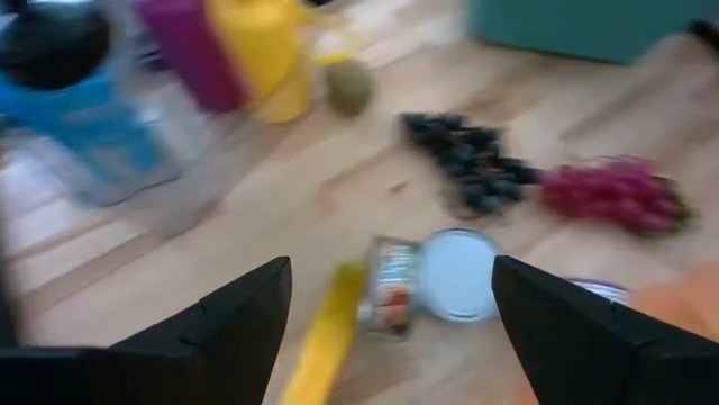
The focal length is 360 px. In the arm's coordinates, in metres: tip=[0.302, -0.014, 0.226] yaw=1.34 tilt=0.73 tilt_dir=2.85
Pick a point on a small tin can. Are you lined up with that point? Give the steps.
Small tin can: pixel (392, 298)
Where the gripper would land if lowered vertically: (360, 323)
Gap right in the image ~ 0.020 m
Gap up in the image ~ 0.013 m
Image right, in the arm's axes = (cos(yaw), sin(yaw)) = (cos(1.34), sin(1.34)) = (0.229, 0.973)
Image up, in the arm's axes = (-sin(yaw), cos(yaw)) = (-0.973, 0.229)
Move = gap right * image right + gap up * image up = 0.020 * (0.229, 0.973) + 0.013 * (-0.973, 0.229) = (-0.008, 0.022) m
New position = tip + move = (0.302, -0.014) + (-0.008, 0.022) = (0.294, 0.008) m
Distance to move = sqrt((-0.008)**2 + 0.022**2) = 0.023 m
Lined up (within 0.02 m)? 0.023 >= 0.02, so no
